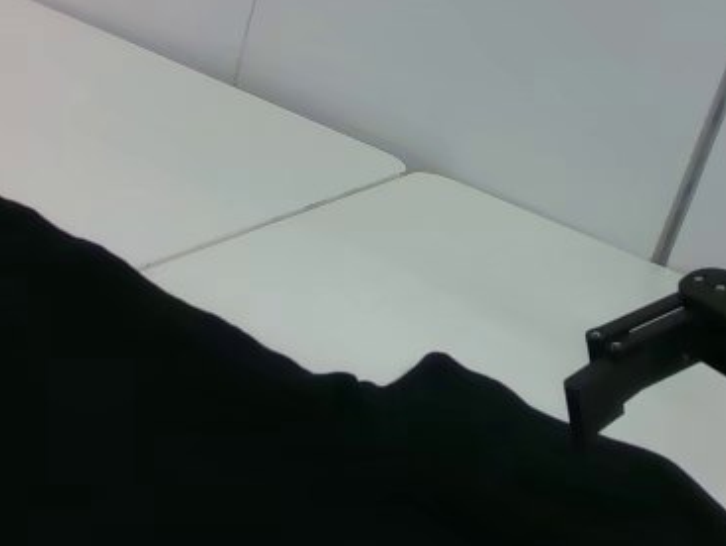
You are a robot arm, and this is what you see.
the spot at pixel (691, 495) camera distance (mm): 543
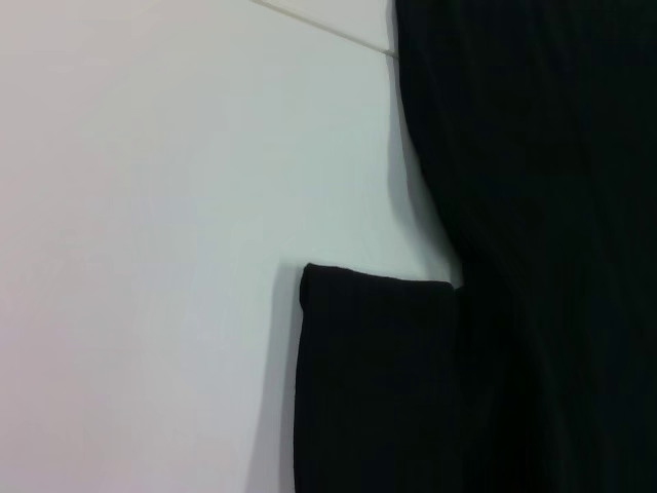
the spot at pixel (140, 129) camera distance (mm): 240
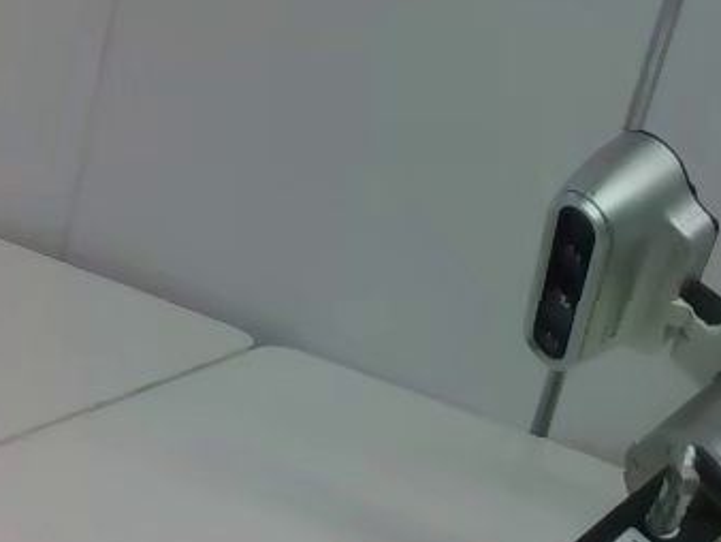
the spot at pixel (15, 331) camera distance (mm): 787
